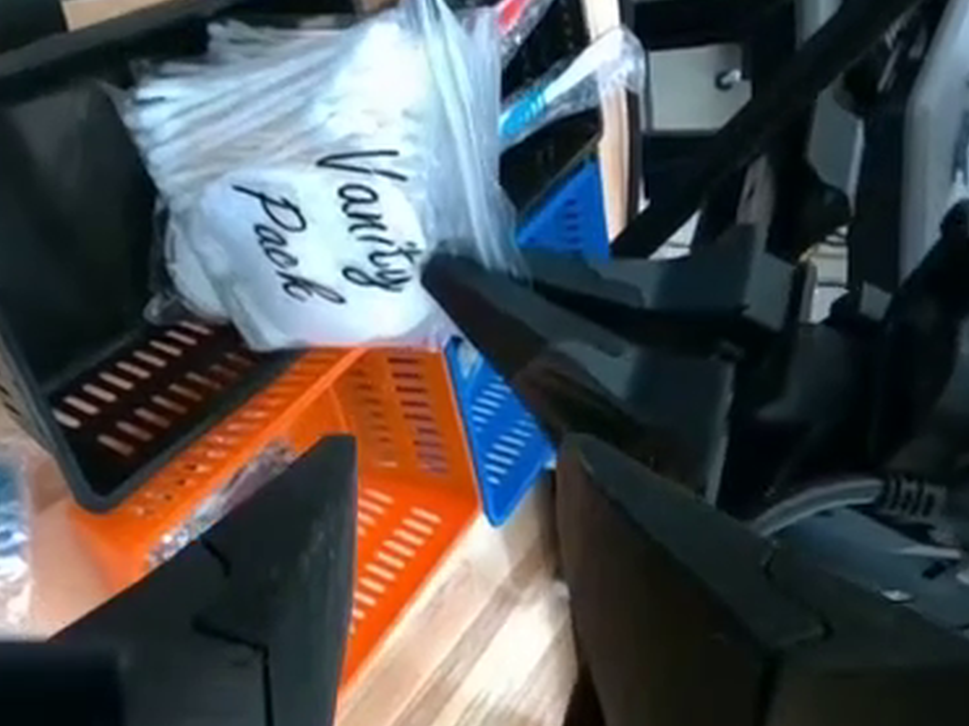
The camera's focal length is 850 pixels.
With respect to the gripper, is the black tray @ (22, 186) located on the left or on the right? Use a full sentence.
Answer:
To bring the tool in line with the black tray @ (22, 186), nudge it left.
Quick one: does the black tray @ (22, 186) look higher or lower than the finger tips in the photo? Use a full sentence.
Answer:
The black tray @ (22, 186) is higher in the photo.
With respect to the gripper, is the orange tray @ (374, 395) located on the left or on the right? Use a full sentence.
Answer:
To bring the tool in line with the orange tray @ (374, 395), nudge it left.
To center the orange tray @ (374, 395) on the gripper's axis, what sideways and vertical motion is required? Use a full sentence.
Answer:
The sideways and vertical offset from the gripper's axis to the orange tray @ (374, 395) is 0.5 in to the left and 3.8 in down.
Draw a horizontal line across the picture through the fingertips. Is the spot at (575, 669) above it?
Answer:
No.
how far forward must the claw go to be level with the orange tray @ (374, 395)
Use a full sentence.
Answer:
The gripper's remaining advance to be level with the orange tray @ (374, 395) is 9.0 in.
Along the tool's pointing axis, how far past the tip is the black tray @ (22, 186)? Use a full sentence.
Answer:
Only counting the approach direction, the black tray @ (22, 186) is forward of the fingertip plane by 5.8 in.
